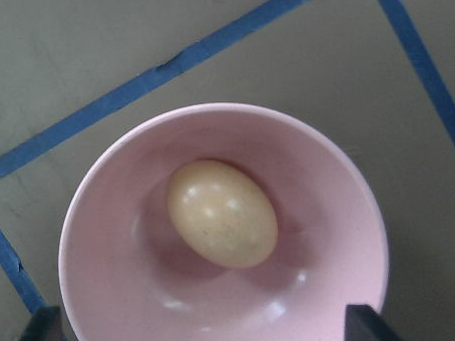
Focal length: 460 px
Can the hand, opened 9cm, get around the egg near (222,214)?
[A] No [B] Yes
B
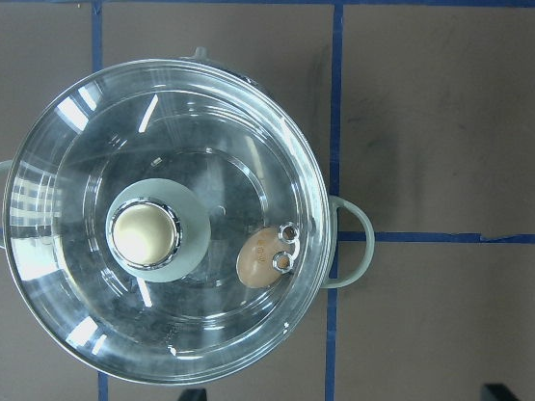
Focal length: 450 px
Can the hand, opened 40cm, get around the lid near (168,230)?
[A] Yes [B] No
A
